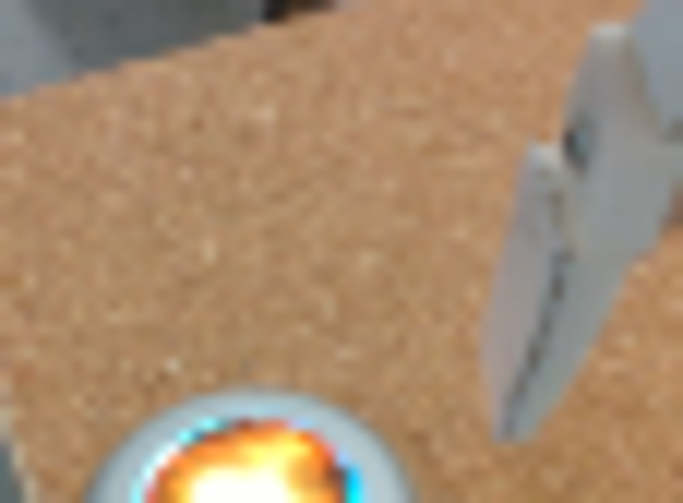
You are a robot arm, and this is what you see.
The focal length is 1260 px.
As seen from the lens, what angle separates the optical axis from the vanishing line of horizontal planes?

42 degrees

